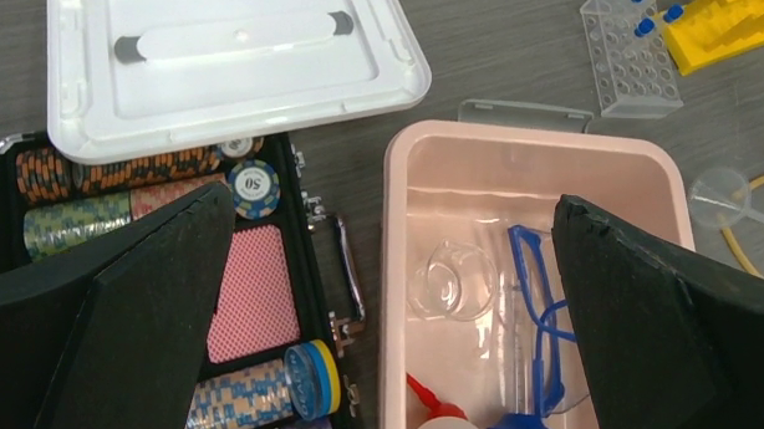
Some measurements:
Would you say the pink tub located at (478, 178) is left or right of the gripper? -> right
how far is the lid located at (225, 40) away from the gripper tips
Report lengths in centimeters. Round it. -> 37
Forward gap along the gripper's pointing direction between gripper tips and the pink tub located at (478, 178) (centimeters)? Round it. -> 17
